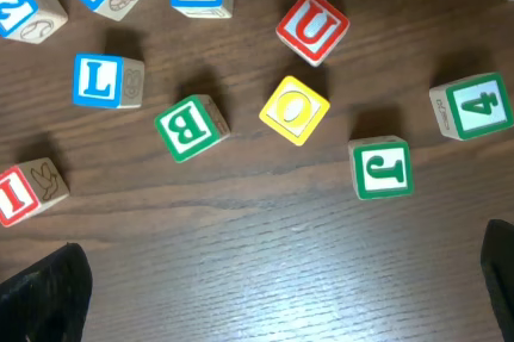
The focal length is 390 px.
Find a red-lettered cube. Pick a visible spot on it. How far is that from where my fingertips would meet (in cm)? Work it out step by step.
Where the fingertips would meet: at (272, 267), depth ≈ 9.5 cm
Red-lettered cube: at (313, 28), depth ≈ 21.2 cm
Ahead = object depth − fingertip depth = 21.2 − 9.5 = 11.7 cm
Right of the fingertips ≈ 2.2 cm
Down from the fingertips ≈ -8.8 cm
Straight-line distance = √(ahead² + right² + down²) = √(11.7² + 2.2² + (-8.8)²) = 14.8 cm
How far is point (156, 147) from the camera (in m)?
0.26
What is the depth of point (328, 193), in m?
0.25
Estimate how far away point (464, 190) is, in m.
0.24
